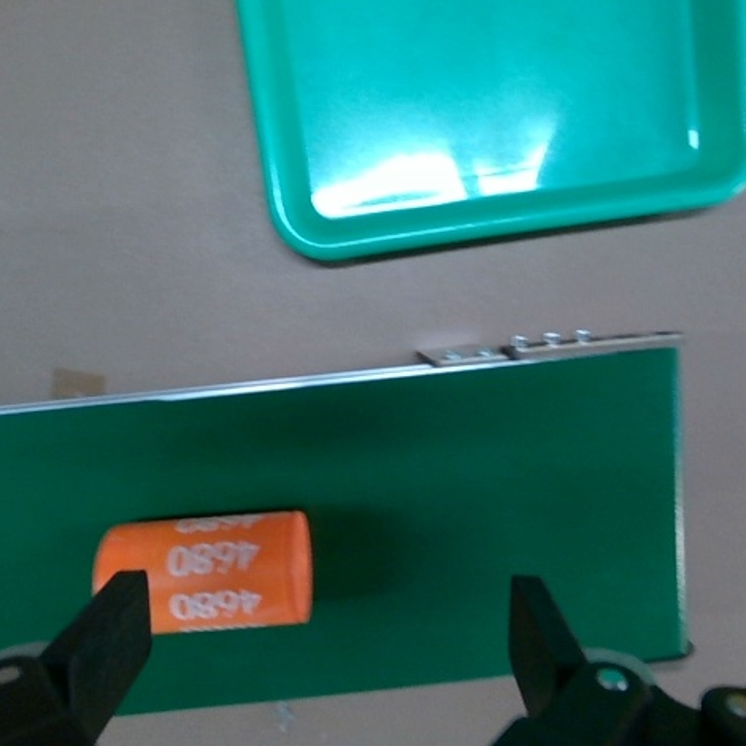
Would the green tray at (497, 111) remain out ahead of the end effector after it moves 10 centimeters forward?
Yep

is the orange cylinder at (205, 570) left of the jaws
Yep

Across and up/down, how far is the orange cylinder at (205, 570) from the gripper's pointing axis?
Left by 5.5 centimeters / down by 2.8 centimeters

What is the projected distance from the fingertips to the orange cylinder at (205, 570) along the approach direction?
Approximately 7.3 centimeters

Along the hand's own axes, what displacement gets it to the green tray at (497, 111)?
Right by 7.7 centimeters / up by 17.6 centimeters / forward by 18.2 centimeters

